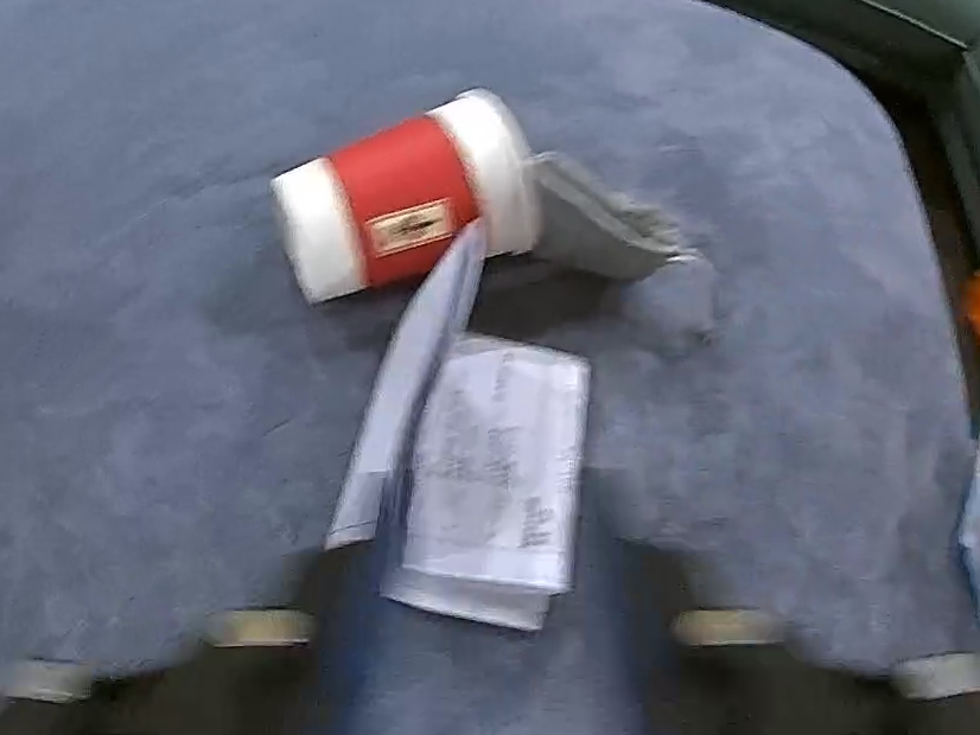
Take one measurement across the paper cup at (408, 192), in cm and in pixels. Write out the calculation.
Real span ≈ 9.4 cm
Edges: (280, 224), (527, 164)
Apparent span = sqrt((527 - 280)^2 + (224 - 164)^2) = 254 px
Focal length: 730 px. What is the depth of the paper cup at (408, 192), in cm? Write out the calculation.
Depth = focal length * real span / apparent span = 730 * 9.4 / 254 = 27.0 cm
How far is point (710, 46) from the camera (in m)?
0.453
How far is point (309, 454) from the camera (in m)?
0.258
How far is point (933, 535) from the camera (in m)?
0.289
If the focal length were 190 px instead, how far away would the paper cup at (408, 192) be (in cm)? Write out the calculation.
Depth = focal length * real span / apparent span = 190 * 9.4 / 254 = 7.0 cm
